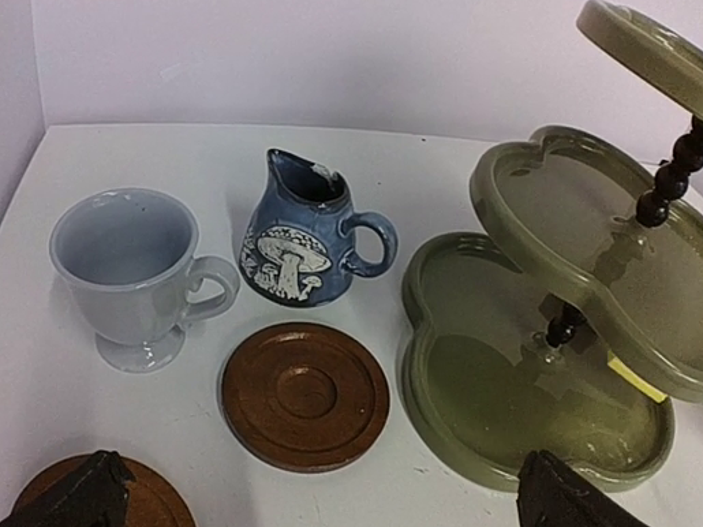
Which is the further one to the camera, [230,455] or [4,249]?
[4,249]

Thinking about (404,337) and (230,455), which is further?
(404,337)

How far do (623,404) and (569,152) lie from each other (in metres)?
0.217

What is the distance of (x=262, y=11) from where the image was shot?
0.463 m

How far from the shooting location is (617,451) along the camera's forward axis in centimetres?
30.6

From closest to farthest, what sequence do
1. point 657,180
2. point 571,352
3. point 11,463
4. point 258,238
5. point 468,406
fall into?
point 11,463
point 657,180
point 468,406
point 258,238
point 571,352

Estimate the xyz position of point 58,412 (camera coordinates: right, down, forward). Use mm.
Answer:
(-185, 97, 245)

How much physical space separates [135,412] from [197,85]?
0.398 metres

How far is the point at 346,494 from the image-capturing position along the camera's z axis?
257mm

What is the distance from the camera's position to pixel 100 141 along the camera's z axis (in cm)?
46.1

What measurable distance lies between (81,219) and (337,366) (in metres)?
0.193

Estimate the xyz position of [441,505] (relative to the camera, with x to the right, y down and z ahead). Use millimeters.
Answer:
(58, 152, 263)

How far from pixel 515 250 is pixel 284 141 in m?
0.369

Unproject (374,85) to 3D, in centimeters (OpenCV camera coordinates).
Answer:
(3.1, -22.8, 56.9)

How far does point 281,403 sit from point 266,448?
34mm

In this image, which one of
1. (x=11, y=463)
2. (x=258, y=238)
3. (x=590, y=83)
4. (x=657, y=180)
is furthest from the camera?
(x=590, y=83)

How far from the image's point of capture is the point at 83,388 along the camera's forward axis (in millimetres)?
263

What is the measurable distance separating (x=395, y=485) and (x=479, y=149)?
1.603 ft

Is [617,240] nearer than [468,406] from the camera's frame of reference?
Yes

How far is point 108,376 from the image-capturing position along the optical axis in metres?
0.275

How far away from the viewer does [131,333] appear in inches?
9.82

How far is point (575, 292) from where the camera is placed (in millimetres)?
218

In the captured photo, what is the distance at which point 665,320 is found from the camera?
0.746ft
